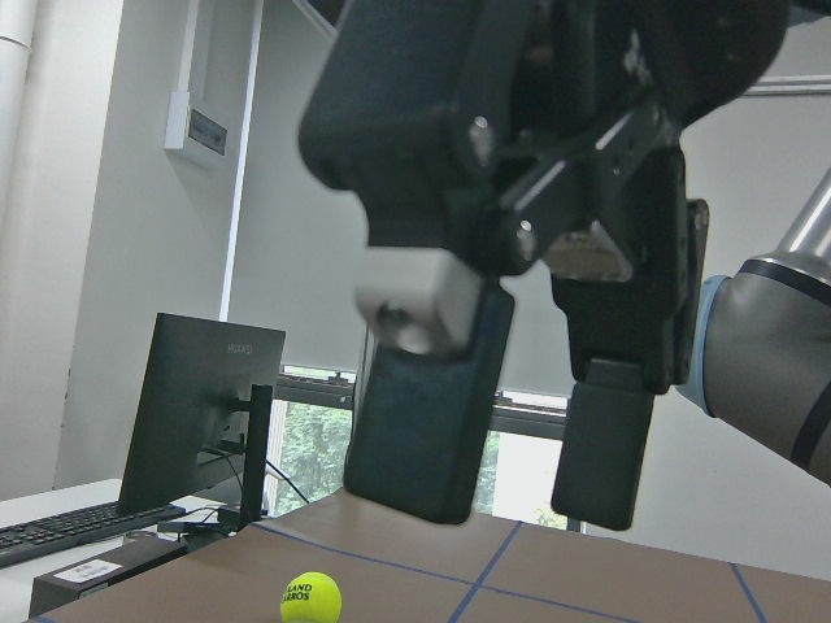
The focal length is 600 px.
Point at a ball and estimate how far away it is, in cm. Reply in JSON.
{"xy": [313, 593], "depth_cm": 66.7}
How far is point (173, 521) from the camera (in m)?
1.26
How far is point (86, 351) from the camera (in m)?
2.13
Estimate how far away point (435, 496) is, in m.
0.09
